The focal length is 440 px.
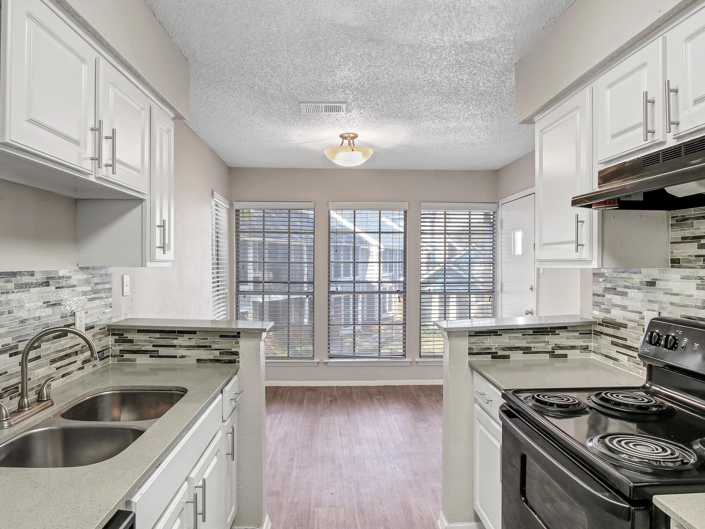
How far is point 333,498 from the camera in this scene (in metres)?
2.61

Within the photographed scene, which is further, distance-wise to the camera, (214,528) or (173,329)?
(173,329)

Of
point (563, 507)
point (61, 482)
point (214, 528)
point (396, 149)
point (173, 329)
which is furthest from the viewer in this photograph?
point (396, 149)

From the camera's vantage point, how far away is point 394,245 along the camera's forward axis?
16.5 ft

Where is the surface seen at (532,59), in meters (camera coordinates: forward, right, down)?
(2.17, 0.88, -1.01)

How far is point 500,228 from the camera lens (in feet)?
16.3

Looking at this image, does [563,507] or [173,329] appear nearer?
[563,507]

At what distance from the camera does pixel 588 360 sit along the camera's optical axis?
7.55 ft

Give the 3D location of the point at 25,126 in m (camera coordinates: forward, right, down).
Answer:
(1.09, -0.80, -0.34)

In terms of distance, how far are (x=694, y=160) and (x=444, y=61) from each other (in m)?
1.48

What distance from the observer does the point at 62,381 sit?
1.83m

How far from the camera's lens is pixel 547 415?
1507 millimetres

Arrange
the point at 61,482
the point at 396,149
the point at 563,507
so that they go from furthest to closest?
the point at 396,149, the point at 563,507, the point at 61,482

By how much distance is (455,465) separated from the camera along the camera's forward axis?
2236 millimetres

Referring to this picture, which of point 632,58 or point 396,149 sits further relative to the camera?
point 396,149

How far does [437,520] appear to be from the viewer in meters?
2.37

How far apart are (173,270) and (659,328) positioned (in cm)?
283

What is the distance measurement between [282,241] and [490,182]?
2.45 m

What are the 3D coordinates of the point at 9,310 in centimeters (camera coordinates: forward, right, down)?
(154, -118, 16)

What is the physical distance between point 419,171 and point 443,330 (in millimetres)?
3125

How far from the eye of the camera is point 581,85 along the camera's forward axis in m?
1.80

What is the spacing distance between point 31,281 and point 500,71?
2.45m

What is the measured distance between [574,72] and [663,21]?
45 cm
